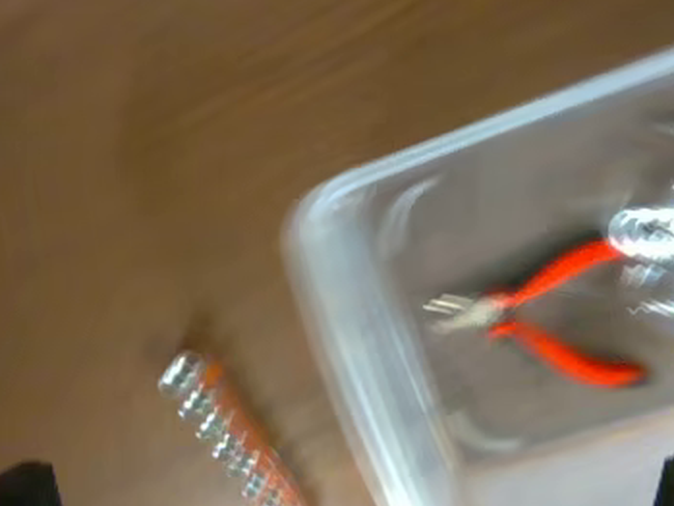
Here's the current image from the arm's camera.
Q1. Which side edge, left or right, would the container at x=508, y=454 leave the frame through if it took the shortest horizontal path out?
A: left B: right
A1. B: right

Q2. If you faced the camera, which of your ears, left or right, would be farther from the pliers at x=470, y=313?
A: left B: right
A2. B: right

